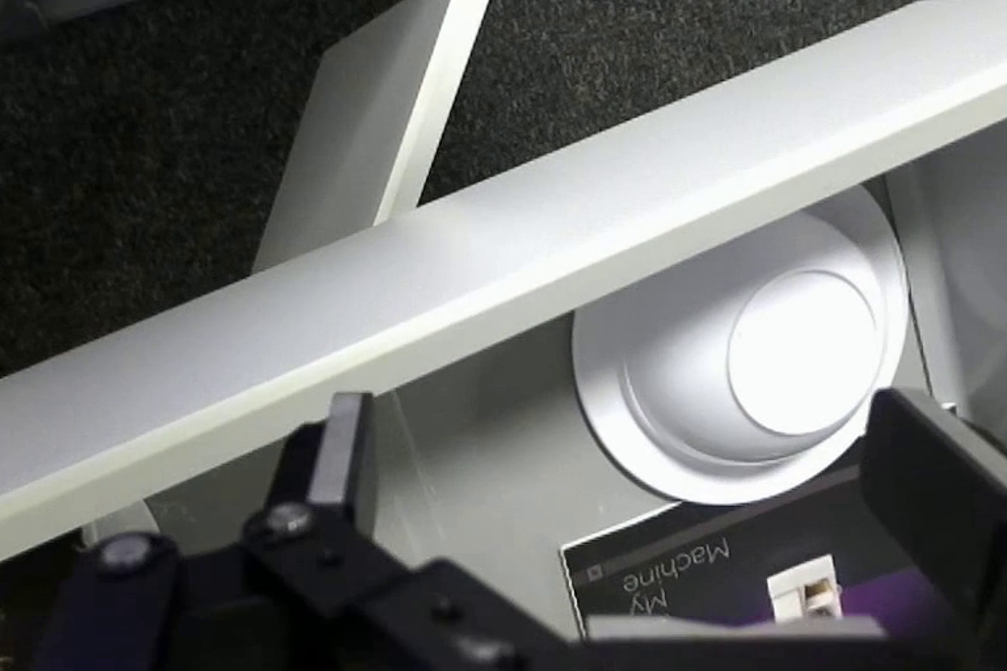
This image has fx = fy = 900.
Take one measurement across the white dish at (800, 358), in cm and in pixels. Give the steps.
Real span ~ 16.2 cm
Opposite edges: (597, 438), (906, 298)
Span in the image = sqrt((906 - 597)**2 + (438 - 298)**2) = 339 px
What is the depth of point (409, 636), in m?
0.09
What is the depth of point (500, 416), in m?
0.39
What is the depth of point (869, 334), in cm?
37.0
